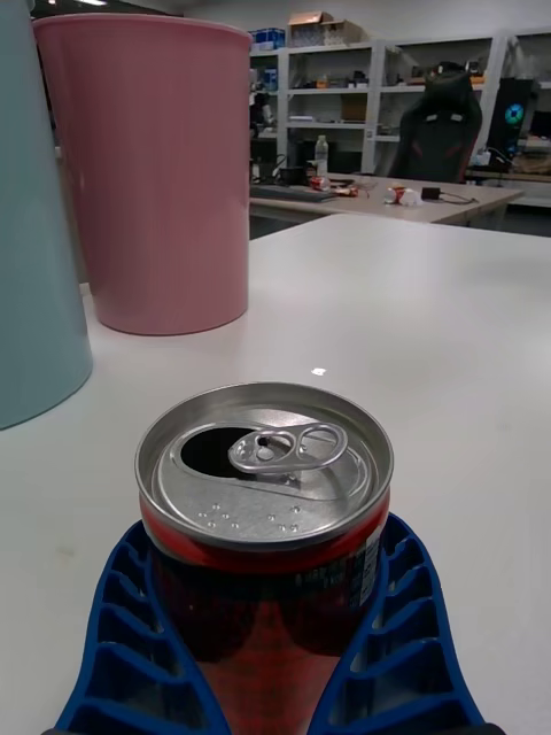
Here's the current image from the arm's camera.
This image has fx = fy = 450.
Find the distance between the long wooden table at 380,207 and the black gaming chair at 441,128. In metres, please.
1.71 m
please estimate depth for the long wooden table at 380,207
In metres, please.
1.56 m
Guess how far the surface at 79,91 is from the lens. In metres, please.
0.30 m
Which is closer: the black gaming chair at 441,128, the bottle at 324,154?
the bottle
